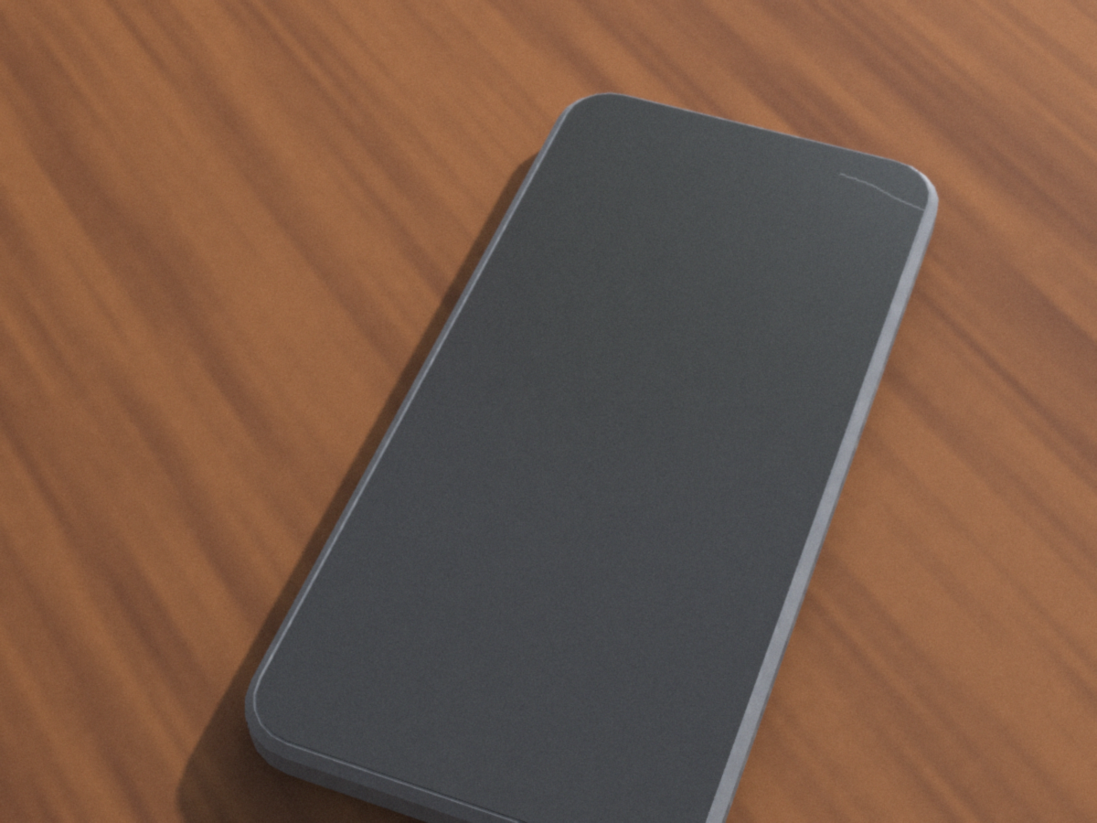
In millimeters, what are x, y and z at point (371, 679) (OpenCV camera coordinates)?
(-27, 40, 289)

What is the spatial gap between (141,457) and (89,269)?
1.83 inches

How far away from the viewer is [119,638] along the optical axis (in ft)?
0.997

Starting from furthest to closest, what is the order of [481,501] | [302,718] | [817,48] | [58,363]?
[817,48], [58,363], [481,501], [302,718]

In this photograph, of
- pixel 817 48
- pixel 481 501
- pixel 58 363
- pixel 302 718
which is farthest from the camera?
pixel 817 48

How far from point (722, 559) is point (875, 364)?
0.049 metres

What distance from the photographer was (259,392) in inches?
13.19

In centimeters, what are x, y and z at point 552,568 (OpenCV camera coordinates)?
(0.1, 2.5, 30.1)

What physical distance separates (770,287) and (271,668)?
111mm

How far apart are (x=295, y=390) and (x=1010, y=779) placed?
13.6 centimetres

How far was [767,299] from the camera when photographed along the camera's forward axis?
33.6 centimetres

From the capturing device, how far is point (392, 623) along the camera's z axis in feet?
0.969

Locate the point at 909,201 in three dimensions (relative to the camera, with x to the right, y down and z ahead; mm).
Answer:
(66, -38, 350)

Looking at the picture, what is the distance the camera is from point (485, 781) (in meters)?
0.278

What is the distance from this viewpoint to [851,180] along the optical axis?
0.354m

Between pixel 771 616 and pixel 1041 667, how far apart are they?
0.142 feet

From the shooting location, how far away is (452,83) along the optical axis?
0.384 metres

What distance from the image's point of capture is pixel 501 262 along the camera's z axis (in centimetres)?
34.2

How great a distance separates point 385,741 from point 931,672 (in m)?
0.085

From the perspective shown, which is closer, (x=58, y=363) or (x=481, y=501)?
(x=481, y=501)

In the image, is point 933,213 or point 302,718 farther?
point 933,213

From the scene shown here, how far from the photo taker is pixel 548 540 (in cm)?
30.5
